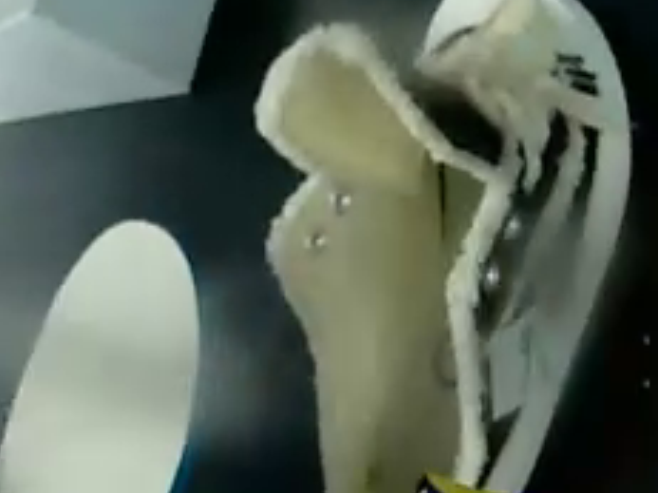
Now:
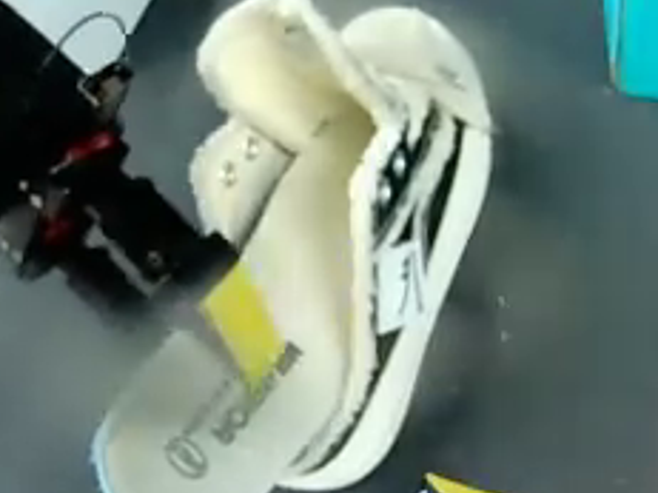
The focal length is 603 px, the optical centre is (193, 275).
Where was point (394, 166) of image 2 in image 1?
[505, 234]
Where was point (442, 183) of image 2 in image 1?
[571, 218]
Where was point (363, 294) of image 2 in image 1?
[471, 397]
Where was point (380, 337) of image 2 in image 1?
[492, 431]
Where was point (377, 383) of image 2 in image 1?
[501, 467]
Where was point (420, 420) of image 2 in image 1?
[553, 482]
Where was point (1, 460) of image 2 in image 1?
out of view
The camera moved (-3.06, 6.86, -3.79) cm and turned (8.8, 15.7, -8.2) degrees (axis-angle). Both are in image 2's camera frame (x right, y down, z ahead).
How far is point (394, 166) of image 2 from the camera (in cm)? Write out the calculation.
Match in image 1: (505, 234)
Lens distortion: too large to triangulate
Estimated depth: about 22.3 cm
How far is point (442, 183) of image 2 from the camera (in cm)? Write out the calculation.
Match in image 1: (571, 218)
Lens distortion: too large to triangulate
Estimated depth: about 25.4 cm
